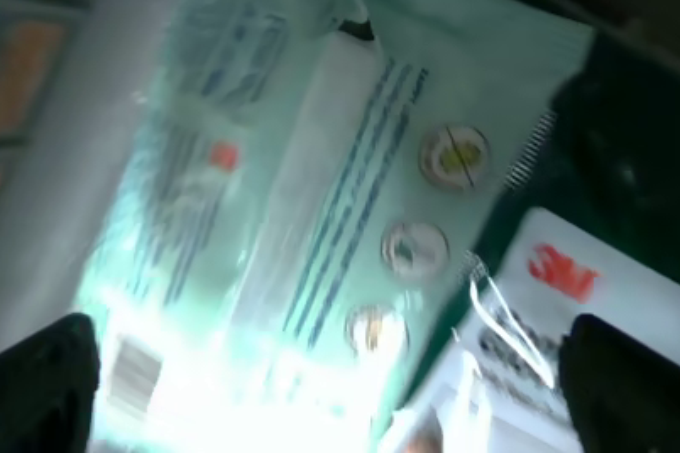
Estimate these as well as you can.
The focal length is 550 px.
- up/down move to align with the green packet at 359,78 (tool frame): Up: 3 centimeters
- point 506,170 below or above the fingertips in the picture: Above
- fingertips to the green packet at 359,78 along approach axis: 4 centimeters
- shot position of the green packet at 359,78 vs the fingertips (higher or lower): Higher
